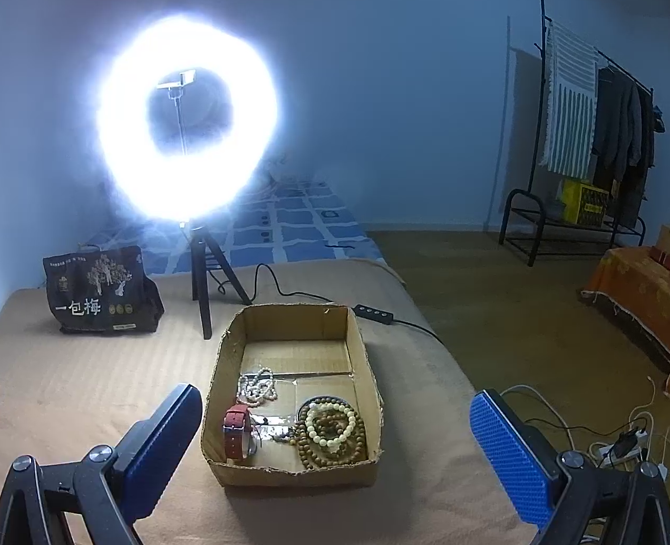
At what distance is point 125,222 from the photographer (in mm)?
1089

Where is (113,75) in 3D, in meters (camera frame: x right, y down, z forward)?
(-0.315, -0.291, 0.321)

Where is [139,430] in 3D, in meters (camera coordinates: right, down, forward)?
(-0.057, 0.045, 0.073)

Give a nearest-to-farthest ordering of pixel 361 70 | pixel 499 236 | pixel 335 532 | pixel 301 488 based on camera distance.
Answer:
pixel 335 532, pixel 301 488, pixel 361 70, pixel 499 236

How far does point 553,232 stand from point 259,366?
2.34 metres

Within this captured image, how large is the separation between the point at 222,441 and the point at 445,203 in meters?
1.96

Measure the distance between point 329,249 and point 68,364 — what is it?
669 millimetres

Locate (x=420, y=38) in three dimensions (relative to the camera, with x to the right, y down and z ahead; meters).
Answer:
(0.483, -1.341, 1.455)

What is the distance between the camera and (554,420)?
2.223ft

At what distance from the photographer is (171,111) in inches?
15.70

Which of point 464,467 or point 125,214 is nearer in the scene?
point 464,467

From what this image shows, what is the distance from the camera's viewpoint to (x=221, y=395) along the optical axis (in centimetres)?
33.5

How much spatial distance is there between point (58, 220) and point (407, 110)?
175.0 cm

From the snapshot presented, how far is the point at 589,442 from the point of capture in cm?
58.5

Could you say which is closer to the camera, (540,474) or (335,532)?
(540,474)

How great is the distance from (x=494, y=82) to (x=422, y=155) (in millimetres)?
737

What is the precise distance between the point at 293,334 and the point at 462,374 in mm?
264

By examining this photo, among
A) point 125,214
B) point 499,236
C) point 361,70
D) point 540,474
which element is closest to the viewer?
point 540,474

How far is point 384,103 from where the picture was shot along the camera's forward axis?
162.1 cm

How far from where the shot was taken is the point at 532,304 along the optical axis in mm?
1241

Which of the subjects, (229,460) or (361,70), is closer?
(229,460)

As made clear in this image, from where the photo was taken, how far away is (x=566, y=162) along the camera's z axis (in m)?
1.50

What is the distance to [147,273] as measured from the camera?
2.325ft
